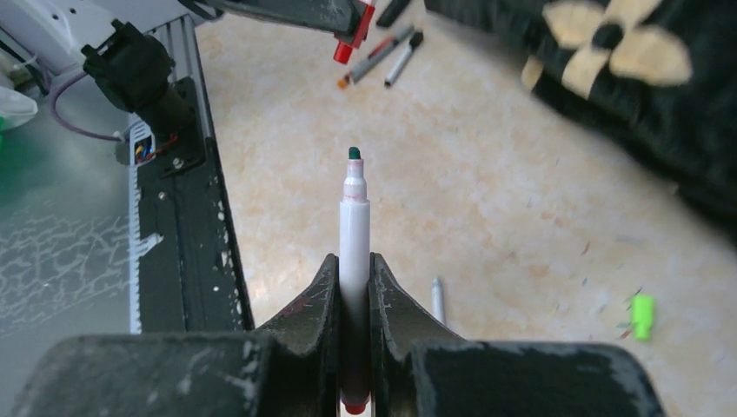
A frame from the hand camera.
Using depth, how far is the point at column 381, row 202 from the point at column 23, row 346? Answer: 444 mm
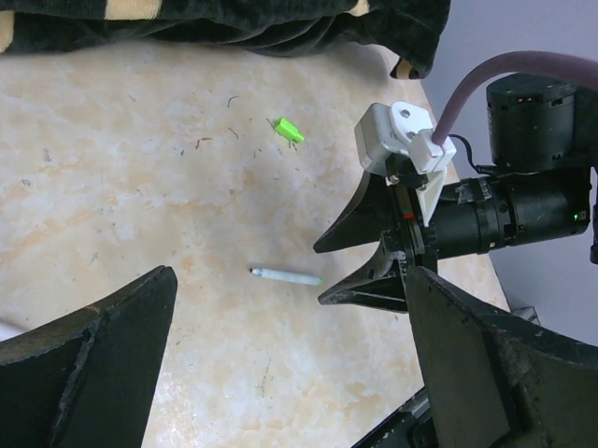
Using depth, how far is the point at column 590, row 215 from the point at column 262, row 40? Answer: 329 mm
